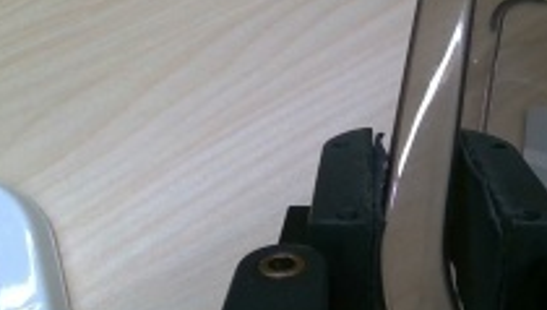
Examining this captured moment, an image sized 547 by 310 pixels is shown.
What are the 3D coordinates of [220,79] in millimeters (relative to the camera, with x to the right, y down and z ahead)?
(-22, -33, 254)

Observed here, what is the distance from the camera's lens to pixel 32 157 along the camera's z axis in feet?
0.813

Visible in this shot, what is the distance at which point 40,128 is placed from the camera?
254mm

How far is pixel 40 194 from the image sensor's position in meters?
0.240

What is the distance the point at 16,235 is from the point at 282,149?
0.101 m

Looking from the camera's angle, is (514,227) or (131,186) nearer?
(514,227)

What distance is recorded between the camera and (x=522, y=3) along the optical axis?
25.7 cm

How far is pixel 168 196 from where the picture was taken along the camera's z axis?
23.3 cm

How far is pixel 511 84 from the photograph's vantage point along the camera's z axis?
23.7 centimetres

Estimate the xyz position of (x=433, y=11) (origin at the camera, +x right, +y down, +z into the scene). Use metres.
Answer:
(0.025, -0.022, 0.085)

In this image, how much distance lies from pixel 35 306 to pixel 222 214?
2.75 inches

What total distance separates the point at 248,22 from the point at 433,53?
192 mm

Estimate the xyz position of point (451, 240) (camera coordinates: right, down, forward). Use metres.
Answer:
(0.030, 0.014, 0.090)

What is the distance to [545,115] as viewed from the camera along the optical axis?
22.7 centimetres

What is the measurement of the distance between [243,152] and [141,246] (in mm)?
53

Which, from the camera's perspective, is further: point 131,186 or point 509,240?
point 131,186

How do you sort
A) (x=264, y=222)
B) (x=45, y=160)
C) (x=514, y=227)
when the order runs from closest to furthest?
(x=514, y=227) → (x=264, y=222) → (x=45, y=160)

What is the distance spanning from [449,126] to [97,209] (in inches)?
7.00

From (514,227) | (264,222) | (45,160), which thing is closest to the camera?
(514,227)

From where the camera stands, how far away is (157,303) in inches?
8.46

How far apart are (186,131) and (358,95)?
0.243 ft

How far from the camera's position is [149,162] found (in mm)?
240
